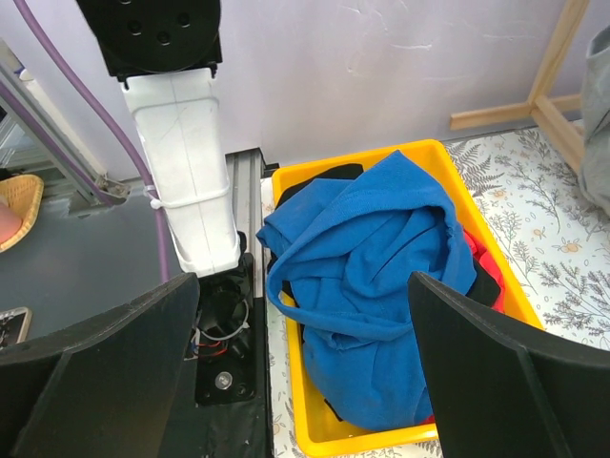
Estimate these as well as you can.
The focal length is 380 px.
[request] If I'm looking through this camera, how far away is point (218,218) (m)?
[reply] ~0.320 meters.
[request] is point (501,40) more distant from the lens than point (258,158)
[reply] No.
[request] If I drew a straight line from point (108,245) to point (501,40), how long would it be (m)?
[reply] ~0.681 meters.
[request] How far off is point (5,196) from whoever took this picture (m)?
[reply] ~0.693 meters.
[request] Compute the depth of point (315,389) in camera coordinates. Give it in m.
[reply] ~0.391 meters.
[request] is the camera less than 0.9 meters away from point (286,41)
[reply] Yes.
